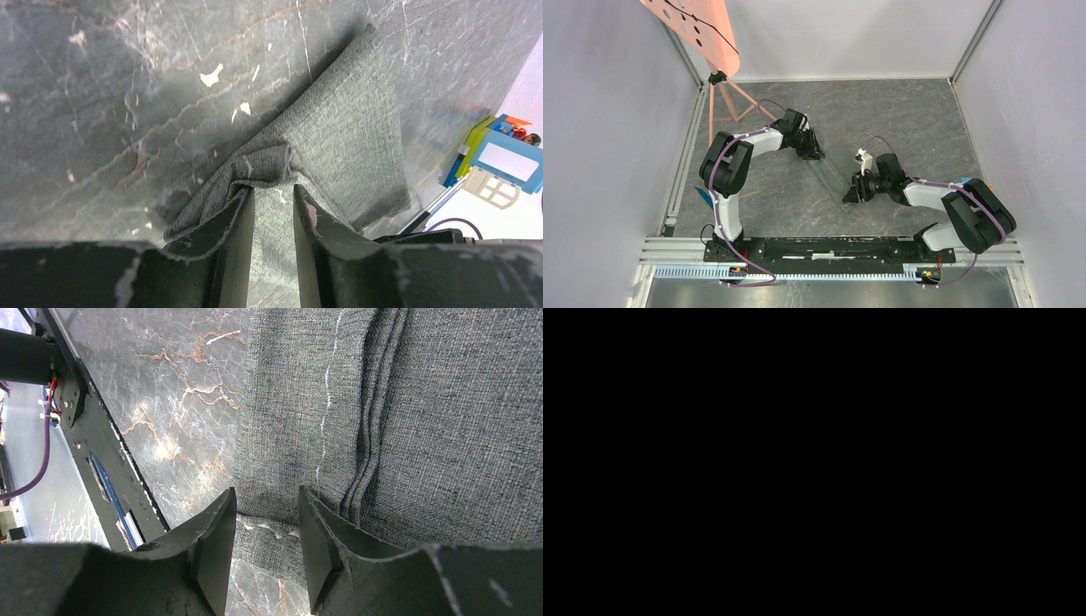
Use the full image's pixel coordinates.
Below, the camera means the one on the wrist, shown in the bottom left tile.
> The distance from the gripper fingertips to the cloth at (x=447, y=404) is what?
9.2 centimetres
